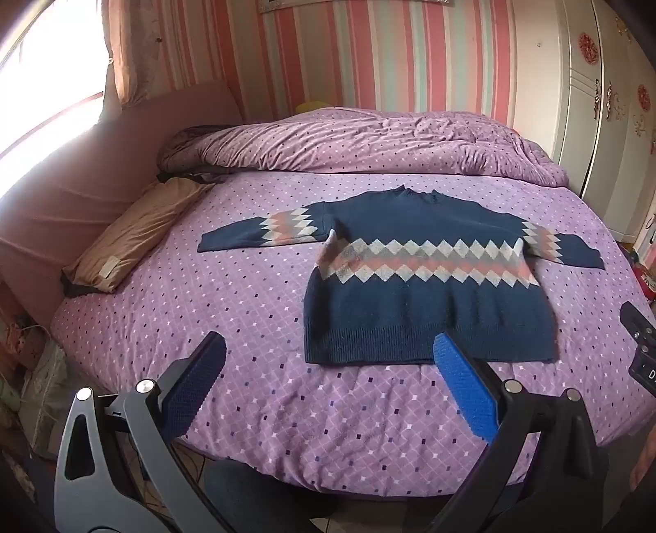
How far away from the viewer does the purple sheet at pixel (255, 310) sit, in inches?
20.0 in
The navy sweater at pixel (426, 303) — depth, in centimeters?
46.6 cm
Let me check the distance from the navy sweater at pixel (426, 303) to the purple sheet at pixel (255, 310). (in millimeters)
348 mm
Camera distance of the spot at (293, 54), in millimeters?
1387 mm
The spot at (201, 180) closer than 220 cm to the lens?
yes
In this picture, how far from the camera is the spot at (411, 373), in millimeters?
378 mm
